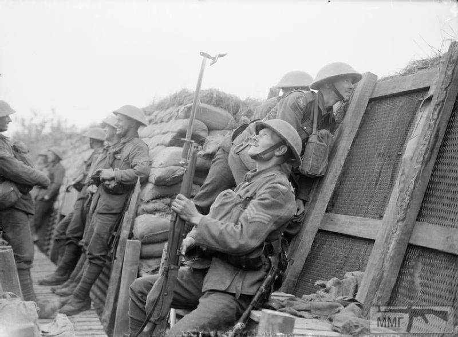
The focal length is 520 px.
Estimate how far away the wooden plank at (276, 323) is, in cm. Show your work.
Edges: (258, 323), (294, 323)
Physical size ≈ 16.7 cm
Size in pixels = 294 - 258 = 36 px
Depth = focal length × physical size / size in pixels = 520 × 16.7 / 36 = 241.2 cm
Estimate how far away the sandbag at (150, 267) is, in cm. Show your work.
Edges: (138, 266), (159, 266)
Physical size ≈ 23.0 cm
Size in pixels = 159 - 138 = 21 px
Depth = focal length × physical size / size in pixels = 520 × 23.0 / 21 = 569.5 cm
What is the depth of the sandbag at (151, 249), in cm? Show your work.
Edges: (140, 251), (165, 249)
Physical size ≈ 28.1 cm
Size in pixels = √((165 - 140)² + (251 - 249)²) = 25 px
Depth = focal length × physical size / size in pixels = 520 × 28.1 / 25 = 584.5 cm
